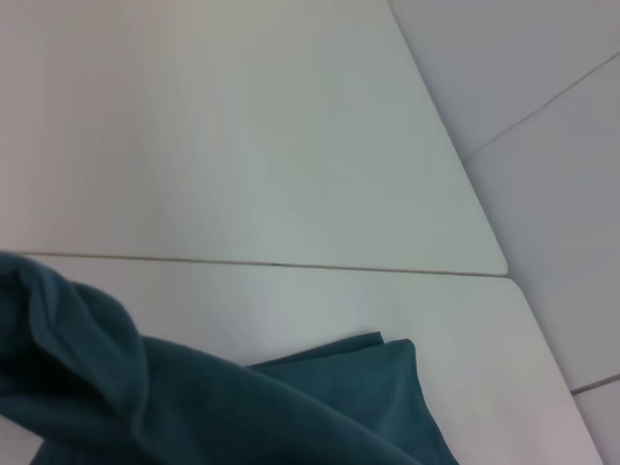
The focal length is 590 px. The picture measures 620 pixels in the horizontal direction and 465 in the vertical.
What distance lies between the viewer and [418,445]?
1.802ft

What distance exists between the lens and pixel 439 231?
2.607ft

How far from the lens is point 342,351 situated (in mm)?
545

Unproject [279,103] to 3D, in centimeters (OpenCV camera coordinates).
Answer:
(-2.8, -15.4, 68.4)

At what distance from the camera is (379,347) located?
582 millimetres

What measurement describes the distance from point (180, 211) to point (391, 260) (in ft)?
0.92

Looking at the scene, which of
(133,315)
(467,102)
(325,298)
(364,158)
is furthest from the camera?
(467,102)

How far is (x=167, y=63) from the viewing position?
58.1 centimetres

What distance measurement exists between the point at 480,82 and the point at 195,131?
561 millimetres

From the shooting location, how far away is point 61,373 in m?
0.35

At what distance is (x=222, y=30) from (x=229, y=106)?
0.379ft

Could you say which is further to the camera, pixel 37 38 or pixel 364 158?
pixel 364 158

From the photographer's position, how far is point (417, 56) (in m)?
1.04

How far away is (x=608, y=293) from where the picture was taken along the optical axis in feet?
2.59

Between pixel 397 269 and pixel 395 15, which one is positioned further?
pixel 395 15

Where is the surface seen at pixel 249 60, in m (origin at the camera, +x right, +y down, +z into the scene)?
(-0.062, -0.202, 0.682)

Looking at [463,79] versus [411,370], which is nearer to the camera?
[411,370]

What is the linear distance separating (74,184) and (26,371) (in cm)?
15.2

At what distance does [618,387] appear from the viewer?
77.5 centimetres

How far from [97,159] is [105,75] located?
0.10 meters

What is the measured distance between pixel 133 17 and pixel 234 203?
21.2cm

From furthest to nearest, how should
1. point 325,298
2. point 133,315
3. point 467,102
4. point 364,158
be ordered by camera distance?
point 467,102, point 364,158, point 325,298, point 133,315

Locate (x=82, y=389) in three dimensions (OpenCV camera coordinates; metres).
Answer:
(-0.130, 0.091, 0.350)
